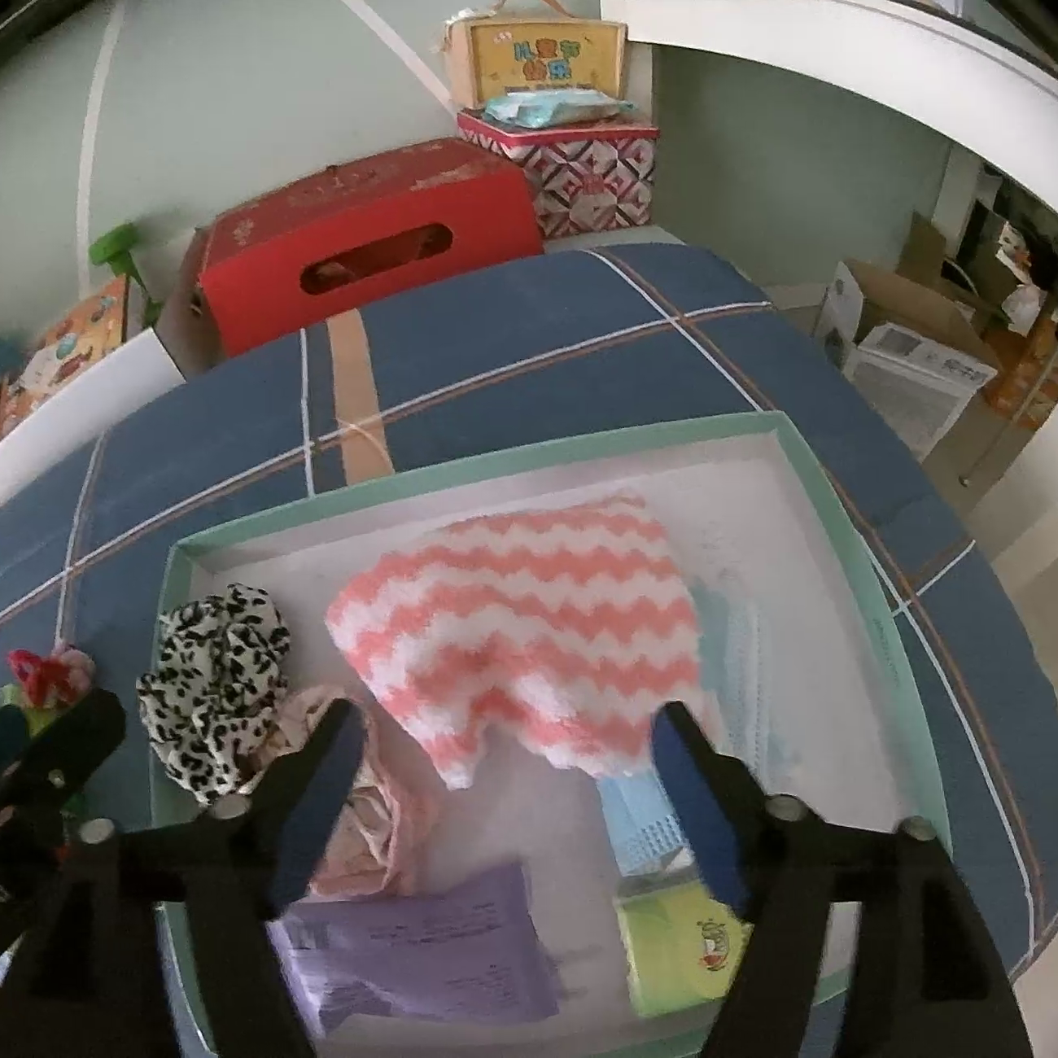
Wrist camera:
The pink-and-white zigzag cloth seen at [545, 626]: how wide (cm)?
Around 10.3 cm.

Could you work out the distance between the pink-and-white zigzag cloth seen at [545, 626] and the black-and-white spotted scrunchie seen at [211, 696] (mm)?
Around 125 mm.

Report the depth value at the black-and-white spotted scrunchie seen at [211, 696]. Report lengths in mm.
Around 159 mm.

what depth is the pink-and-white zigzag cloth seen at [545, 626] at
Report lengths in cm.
Around 14.2 cm.

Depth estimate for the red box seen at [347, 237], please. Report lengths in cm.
Around 37.3 cm.

